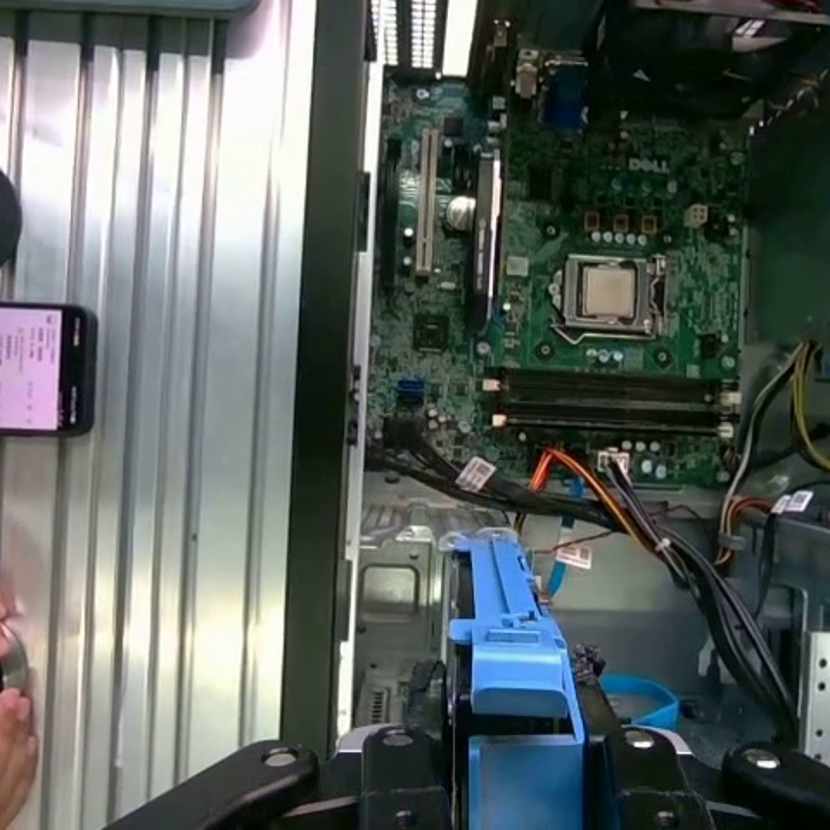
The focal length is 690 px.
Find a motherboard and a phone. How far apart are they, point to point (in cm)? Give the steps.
Motherboard: at (559, 289), depth ≈ 42.4 cm
Phone: at (2, 367), depth ≈ 40.6 cm
Gap in the image plane ≈ 33.9 cm
Depth gap = 42.4 - 40.6 = 1.8 cm
Total distance = √(gap in the image plane² + depth gap²) = √(33.9² + 1.8²) = 33.9 cm
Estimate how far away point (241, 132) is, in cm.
42.8
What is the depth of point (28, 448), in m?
0.420
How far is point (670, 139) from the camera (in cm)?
43.2
